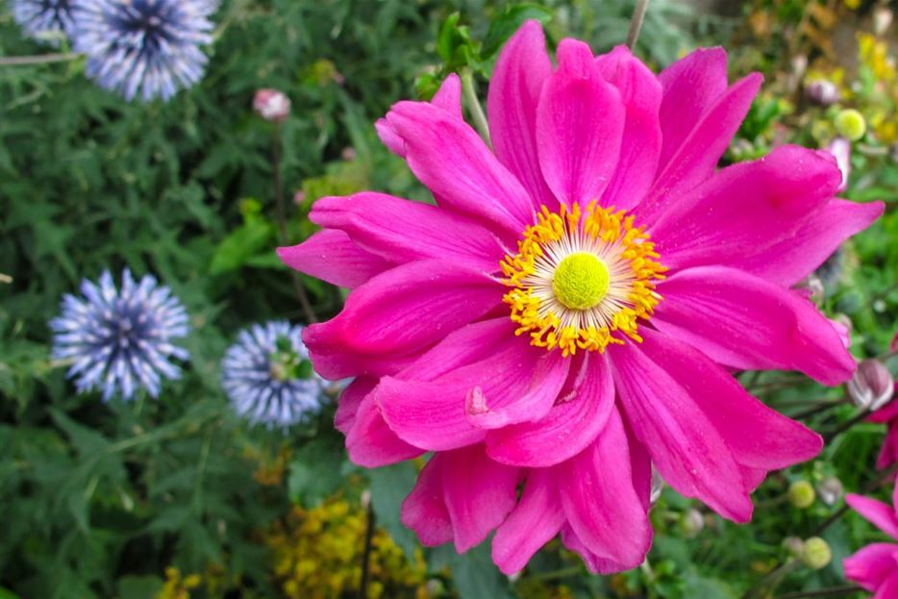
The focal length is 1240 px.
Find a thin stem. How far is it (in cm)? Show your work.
Pixel: (283, 223)
Edges: (275, 123), (310, 321)
Apparent size = sqrt((310 - 275)^2 + (321 - 123)^2) = 201 px
True size: about 4.4 cm
Depth = focal length * true size / apparent size = 1240 * 4.4 / 201 = 27.1 cm
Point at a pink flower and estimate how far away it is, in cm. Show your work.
Pixel: (577, 301)
Edges: (356, 460), (793, 147)
Apparent size = sqrt((793 - 356)^2 + (460 - 147)^2) = 538 px
True size: about 7.8 cm
Depth = focal length * true size / apparent size = 1240 * 7.8 / 538 = 18.0 cm
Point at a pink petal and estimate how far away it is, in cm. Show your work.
Pixel: (750, 324)
Edges: (658, 289), (854, 362)
Apparent size = sqrt((854 - 658)^2 + (362 - 289)^2) = 209 px
True size: about 3.0 cm
Depth = focal length * true size / apparent size = 1240 * 3.0 / 209 = 17.8 cm
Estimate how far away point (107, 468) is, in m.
0.305
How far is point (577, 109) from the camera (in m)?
0.180
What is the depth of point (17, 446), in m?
0.328
